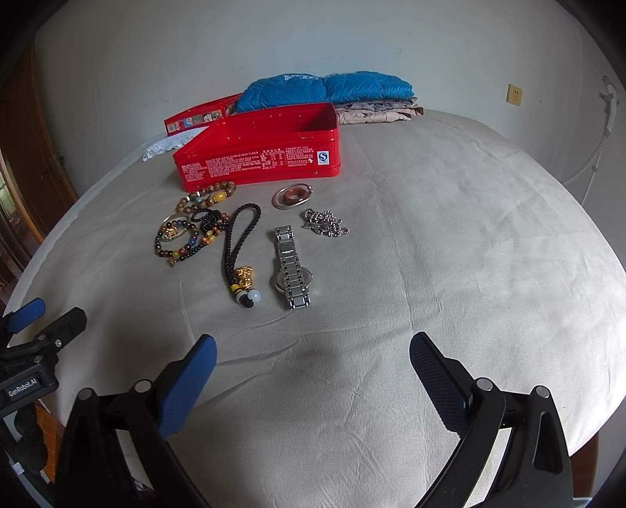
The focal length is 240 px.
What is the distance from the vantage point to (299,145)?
0.285 m

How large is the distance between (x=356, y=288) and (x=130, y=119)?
4.143ft

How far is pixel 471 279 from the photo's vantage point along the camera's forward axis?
185mm

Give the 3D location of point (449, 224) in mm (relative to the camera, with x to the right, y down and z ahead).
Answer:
(153, -47, 235)

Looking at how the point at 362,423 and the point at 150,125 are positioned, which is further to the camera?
the point at 150,125

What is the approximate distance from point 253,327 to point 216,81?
3.165 ft

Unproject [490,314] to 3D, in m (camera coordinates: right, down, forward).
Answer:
(0.149, 0.041, 0.159)

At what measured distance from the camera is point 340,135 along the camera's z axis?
443 mm

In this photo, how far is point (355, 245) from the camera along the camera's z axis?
0.223 metres

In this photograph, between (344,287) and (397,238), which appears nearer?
(344,287)

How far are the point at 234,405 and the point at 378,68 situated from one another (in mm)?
984

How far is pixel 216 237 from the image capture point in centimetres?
24.8

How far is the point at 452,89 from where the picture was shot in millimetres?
622

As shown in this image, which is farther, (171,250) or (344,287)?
(171,250)

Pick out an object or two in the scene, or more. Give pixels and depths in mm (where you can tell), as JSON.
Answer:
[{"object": "silver watch", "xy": [292, 270], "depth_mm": 199}, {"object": "silver chain", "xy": [325, 223]}, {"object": "ring-shaped bangle", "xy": [292, 196]}, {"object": "open red tin box", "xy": [258, 160], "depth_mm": 301}, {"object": "gold charm", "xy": [244, 278], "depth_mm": 202}]

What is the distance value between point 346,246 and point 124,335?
0.232m

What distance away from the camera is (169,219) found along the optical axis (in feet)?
0.939

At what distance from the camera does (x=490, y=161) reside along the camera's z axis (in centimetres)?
36.4
